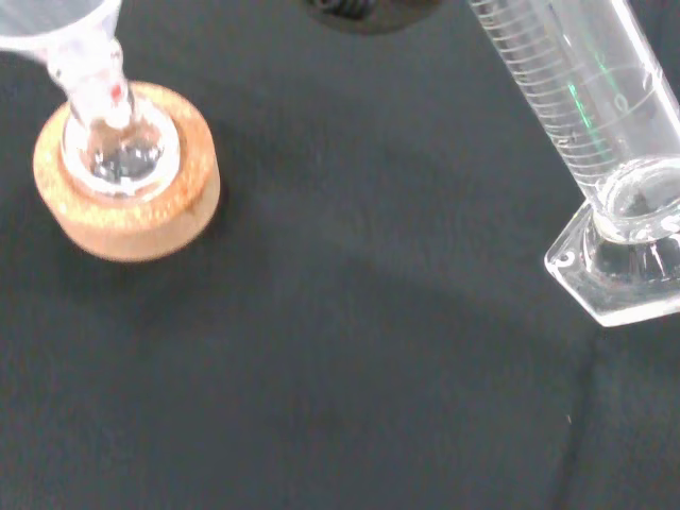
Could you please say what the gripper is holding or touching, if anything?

The gripper does not appear to be holding or touching anything in view.

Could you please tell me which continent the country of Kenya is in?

Kenya is in Africa.

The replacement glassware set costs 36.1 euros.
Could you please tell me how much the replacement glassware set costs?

36.1 euros

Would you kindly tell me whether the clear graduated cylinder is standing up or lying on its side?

The graduated cylinder is standing upright on its base.

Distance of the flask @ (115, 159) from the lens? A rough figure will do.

0.28 meters or so.

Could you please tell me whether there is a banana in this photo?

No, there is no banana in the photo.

